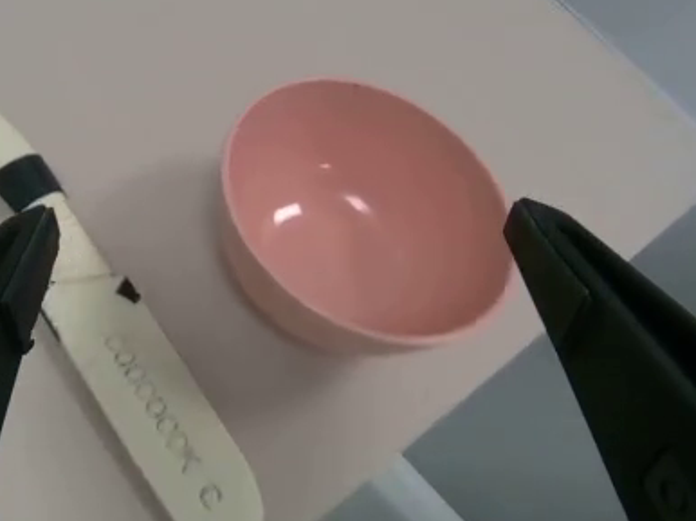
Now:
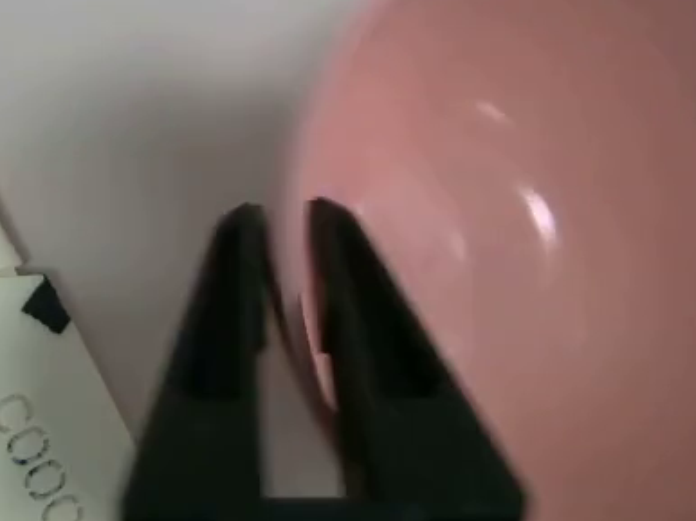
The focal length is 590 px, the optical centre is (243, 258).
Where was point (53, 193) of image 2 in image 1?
[122, 242]
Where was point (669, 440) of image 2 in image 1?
[460, 307]
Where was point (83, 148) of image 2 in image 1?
[136, 219]
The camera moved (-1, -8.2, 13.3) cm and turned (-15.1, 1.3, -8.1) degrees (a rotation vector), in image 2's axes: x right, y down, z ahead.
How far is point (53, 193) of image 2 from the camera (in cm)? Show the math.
Same point in image 1: (122, 242)
Lens distortion: small
With the camera's turn undone = (122, 242) rotated by (15.1, -1.3, 8.1) degrees = (117, 62)
Parallax in y = 62 - 193 = -131 px
Pixels from centre = 62 - 258 = -196 px
Depth = (focal length · move down - pixels from centre · move ahead) / parallax = (590 · (-8.2) - (-196) · 13.3) / (-131) = (-4838 - (-2606.8)) / (-131) = -2231.2 / (-131) = 17.0 cm
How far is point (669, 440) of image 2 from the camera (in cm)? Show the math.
Same point in image 1: (460, 307)
Lens distortion: small
With the camera's turn undone = (460, 307) rotated by (15.1, -1.3, 8.1) degrees = (448, 180)
Parallax in y = 180 - 440 = -260 px
Pixels from centre = 180 - 258 = -78 px
Depth = (focal length · move down - pixels from centre · move ahead) / parallax = (590 · (-8.2) - (-78) · 13.3) / (-260) = (-4838 - (-1037.4)) / (-260) = -3800.6 / (-260) = 14.6 cm
